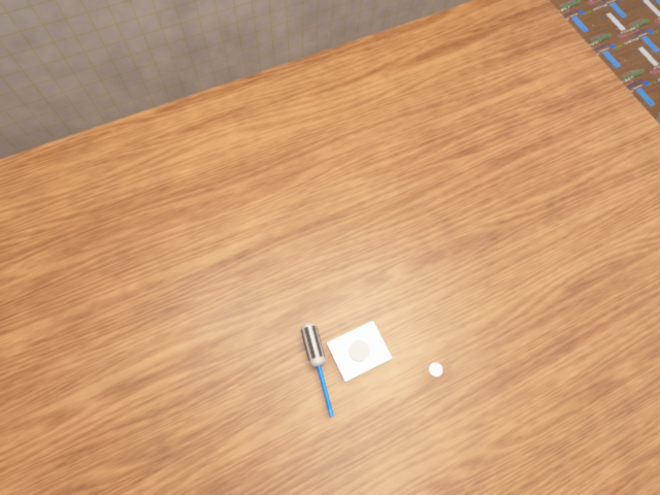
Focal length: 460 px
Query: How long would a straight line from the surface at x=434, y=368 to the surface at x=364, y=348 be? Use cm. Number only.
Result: 10
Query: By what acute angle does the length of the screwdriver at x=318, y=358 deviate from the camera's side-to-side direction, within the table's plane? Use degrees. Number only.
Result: 74
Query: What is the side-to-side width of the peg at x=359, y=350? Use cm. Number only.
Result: 3
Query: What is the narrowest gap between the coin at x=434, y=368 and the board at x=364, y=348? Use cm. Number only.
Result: 5
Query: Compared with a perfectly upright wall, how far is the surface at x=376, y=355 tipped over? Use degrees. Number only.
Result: 90
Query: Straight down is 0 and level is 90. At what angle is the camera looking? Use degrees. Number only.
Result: 22
